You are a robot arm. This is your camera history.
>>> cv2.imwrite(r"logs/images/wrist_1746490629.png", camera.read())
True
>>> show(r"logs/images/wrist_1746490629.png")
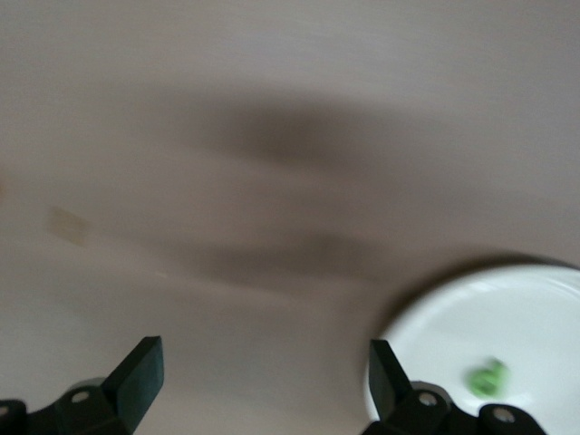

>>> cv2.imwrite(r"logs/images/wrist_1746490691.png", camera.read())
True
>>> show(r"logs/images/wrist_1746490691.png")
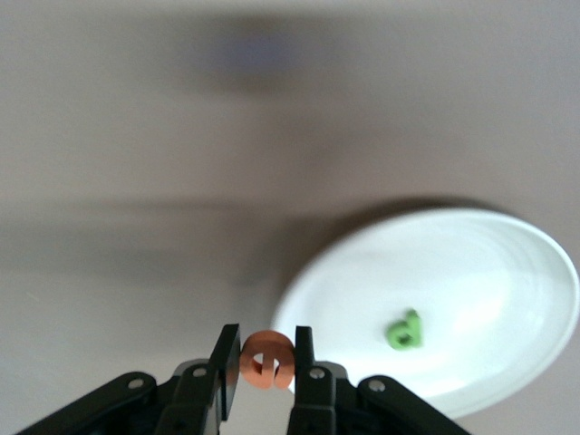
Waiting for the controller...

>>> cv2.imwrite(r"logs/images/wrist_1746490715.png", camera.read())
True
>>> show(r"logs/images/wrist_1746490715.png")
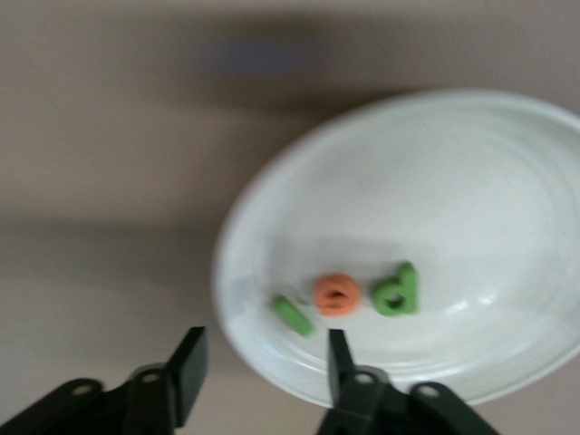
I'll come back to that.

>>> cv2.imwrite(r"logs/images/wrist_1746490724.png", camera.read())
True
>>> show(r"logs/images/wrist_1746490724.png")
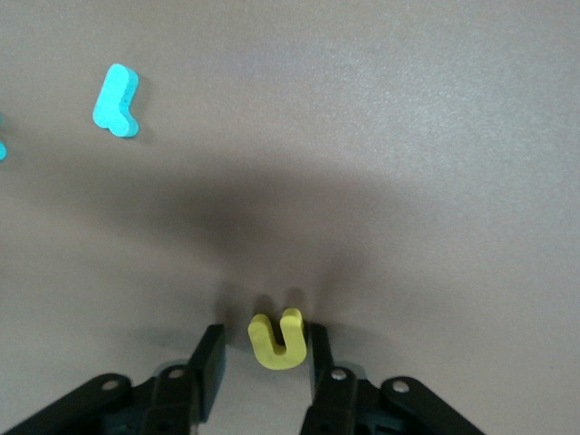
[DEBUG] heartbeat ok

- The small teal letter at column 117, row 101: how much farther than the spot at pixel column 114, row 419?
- Just about 36 millimetres.
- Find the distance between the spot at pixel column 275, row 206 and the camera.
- Somewhere near 149 millimetres.
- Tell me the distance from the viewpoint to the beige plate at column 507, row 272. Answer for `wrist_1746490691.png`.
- Looks like 229 millimetres.
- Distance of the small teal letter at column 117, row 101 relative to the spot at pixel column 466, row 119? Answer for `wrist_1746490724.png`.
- roughly 137 millimetres
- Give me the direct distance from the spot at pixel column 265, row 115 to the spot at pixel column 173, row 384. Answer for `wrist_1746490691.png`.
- approx 130 millimetres
